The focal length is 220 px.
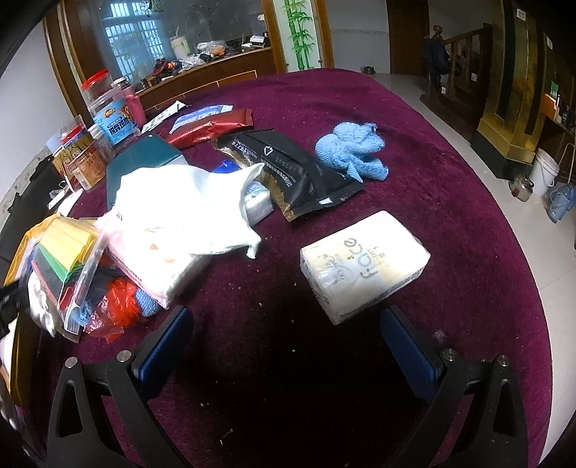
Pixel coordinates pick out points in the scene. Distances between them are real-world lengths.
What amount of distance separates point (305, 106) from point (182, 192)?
0.937 ft

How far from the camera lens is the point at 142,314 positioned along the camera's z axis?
0.118 m

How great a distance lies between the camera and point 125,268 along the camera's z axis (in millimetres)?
110

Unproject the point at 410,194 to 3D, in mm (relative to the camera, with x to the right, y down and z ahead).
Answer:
(103, -40, 161)

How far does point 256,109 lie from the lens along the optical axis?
1.118ft

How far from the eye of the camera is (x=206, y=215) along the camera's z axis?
125mm

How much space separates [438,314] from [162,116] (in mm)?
657

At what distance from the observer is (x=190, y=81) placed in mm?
849

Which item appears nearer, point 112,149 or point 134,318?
point 134,318

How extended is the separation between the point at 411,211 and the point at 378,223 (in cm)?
4.9

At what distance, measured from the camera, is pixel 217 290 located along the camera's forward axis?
0.139 m

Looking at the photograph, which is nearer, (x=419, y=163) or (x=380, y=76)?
(x=419, y=163)

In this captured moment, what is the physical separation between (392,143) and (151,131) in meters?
0.514

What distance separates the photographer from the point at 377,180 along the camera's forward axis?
17.6 cm

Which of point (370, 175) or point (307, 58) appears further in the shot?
point (307, 58)

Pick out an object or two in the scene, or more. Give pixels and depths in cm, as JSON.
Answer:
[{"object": "tissue pack", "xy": [364, 263], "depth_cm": 11.1}, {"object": "blue knitted cloth", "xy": [351, 151], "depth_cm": 15.8}]

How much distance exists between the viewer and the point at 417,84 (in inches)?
101.31

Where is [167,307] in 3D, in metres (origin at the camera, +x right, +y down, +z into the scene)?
(-0.073, 0.040, 0.116)
